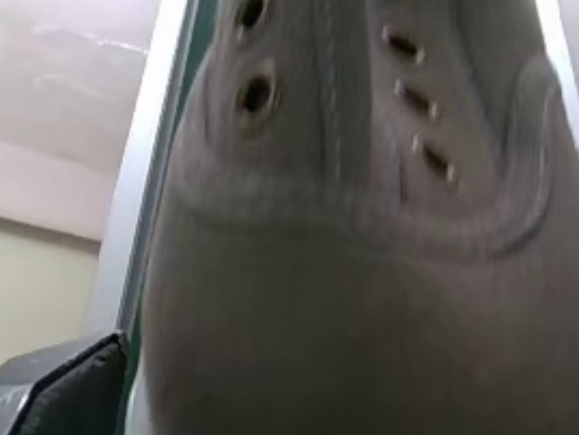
<question>Compute the depth of the spot at pixel x=272, y=401 in camera coordinates. (Unit: millimeters) Number only.</question>
<answer>84</answer>
<question>How far back from the lens is the spot at pixel x=339, y=108 (millimeters)? Number only.</question>
<answer>86</answer>
<question>Which is nearest the camera out of the spot at pixel x=80, y=177 and the spot at pixel x=289, y=153?</question>
<answer>spot at pixel x=289, y=153</answer>
<question>Distance of the spot at pixel x=485, y=199 from the lens (millimeters)? Number only.</question>
<answer>91</answer>
<question>What is the direct line distance between the spot at pixel x=339, y=108 and the spot at pixel x=427, y=171 (millimeters)? Number only.</question>
<answer>13</answer>
<question>Estimate the camera's range to the spot at pixel x=388, y=237. (Unit: millimeters) Number only.</question>
<answer>88</answer>
<question>Along the viewing direction, how far away is the spot at pixel x=427, y=171 (millimeters)? Number only.</question>
<answer>92</answer>
